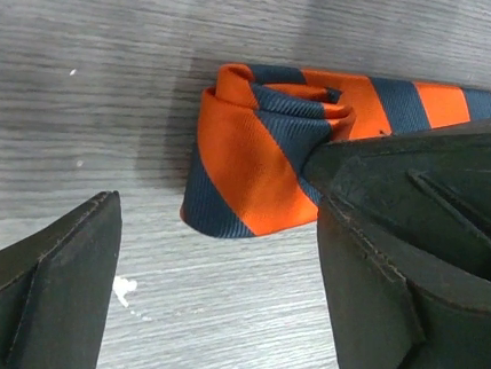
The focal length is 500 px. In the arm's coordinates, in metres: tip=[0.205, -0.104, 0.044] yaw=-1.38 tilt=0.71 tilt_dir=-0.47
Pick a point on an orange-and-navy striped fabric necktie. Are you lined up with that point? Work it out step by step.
Orange-and-navy striped fabric necktie: pixel (277, 110)
Spot straight below the gripper: (196, 184)
Gap right in the picture ≈ 0.024 m
Gap up in the picture ≈ 0.025 m
Picture right, in the arm's axes = (cos(yaw), sin(yaw)) = (cos(-1.38), sin(-1.38)) = (0.190, -0.982)
Picture up, in the arm's axes = (-sin(yaw), cos(yaw)) = (0.982, 0.190)
Move = gap right * picture right + gap up * picture up = 0.024 * (0.190, -0.982) + 0.025 * (0.982, 0.190) = (0.029, -0.019) m
Goal = tip + move = (0.205, -0.104) + (0.029, -0.019) = (0.234, -0.123) m
Length of the move = sqrt(0.029^2 + (-0.019)^2) = 0.035 m
Lined up (within 0.02 m)? 0.035 >= 0.02, so no
